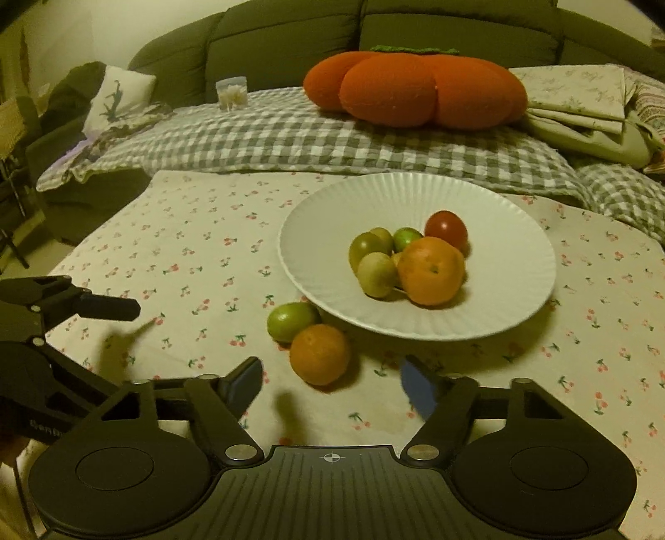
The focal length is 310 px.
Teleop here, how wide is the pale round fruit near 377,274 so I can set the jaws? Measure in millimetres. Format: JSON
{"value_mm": 25}

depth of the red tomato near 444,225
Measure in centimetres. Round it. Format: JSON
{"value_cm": 23}

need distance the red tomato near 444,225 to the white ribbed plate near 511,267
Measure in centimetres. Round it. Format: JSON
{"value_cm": 6}

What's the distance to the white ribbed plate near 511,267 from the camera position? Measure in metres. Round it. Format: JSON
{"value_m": 0.21}

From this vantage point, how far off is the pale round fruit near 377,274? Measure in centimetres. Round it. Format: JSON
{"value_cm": 19}

